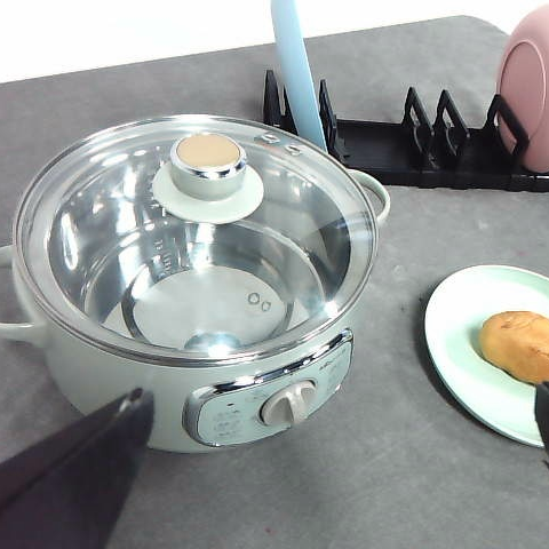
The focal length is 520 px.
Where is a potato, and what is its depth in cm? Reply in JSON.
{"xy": [520, 342], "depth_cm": 46.5}
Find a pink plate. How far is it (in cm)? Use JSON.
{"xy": [543, 73], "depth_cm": 59.7}
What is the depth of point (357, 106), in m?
0.777
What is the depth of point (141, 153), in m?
0.419
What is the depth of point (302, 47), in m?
0.501
